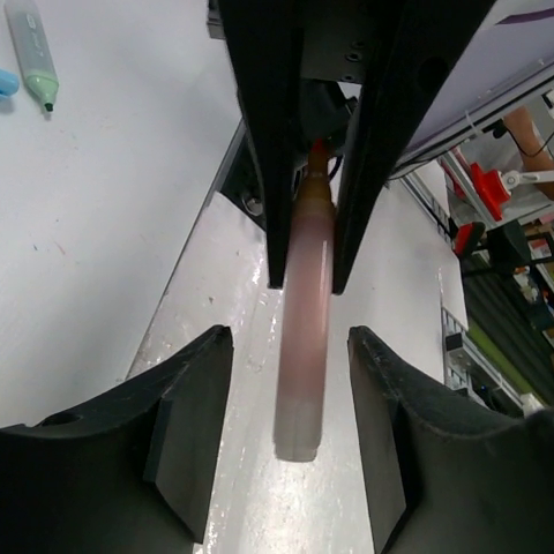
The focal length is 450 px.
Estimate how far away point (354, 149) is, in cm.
12.3
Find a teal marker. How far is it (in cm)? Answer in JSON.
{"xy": [32, 57], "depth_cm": 33.6}
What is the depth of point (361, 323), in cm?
59.3
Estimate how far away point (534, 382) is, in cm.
419.9
